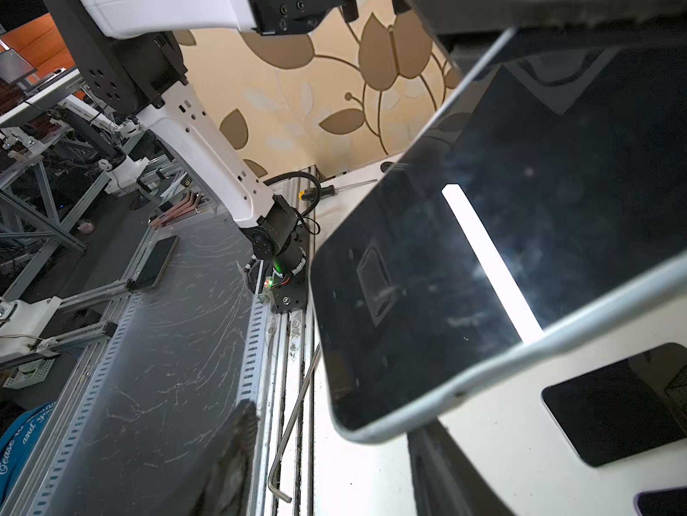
Depth-wise, of point 519,46 and point 44,411, the nearer is point 519,46.
Ranking point 512,76 and point 366,494 by depth, the farther comes out as point 366,494.
Weighing point 160,90 against point 442,483 for camera distance, the nearer is point 442,483.
